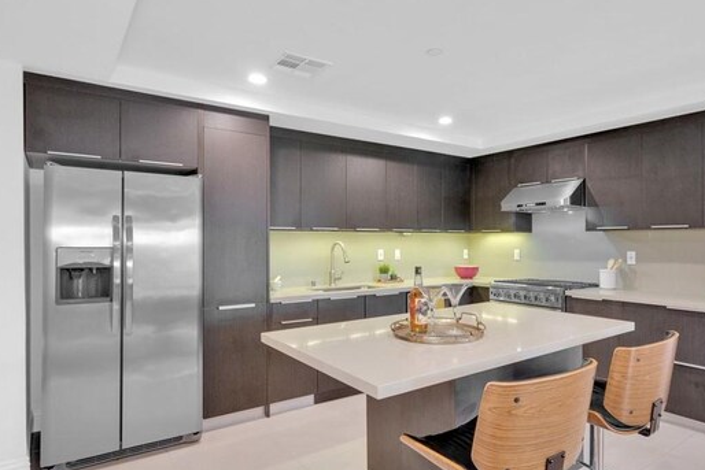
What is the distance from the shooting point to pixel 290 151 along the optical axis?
413 centimetres

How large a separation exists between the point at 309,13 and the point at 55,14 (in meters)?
1.14

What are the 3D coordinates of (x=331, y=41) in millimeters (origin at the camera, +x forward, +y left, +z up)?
(2624, 116, 1112)

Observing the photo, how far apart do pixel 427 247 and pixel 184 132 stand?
308 cm

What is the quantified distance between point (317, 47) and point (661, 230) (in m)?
3.29

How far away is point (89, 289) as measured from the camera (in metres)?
2.94

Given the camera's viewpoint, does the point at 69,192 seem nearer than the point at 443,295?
No

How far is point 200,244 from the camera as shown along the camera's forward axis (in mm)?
3203

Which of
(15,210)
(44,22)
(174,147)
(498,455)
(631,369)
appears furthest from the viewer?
(174,147)

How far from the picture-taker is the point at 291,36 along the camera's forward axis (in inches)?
101

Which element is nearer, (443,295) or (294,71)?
(443,295)

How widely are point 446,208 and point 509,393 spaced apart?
3.96m

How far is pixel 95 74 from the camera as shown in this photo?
9.40 ft

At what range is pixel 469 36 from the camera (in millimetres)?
2501

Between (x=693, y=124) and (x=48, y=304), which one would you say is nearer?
(x=48, y=304)

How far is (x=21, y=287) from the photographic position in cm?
273

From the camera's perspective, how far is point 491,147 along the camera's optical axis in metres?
4.82

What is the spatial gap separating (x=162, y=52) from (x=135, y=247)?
1210mm

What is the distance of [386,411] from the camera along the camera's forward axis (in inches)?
90.3

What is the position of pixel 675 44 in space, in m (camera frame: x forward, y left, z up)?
(2.49, -1.87, 1.10)

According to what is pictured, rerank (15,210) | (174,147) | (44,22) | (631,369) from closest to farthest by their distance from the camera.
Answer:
(631,369) → (44,22) → (15,210) → (174,147)

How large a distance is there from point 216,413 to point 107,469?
72 centimetres

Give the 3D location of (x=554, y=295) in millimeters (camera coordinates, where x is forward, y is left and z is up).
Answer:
(3953, -1836, -547)
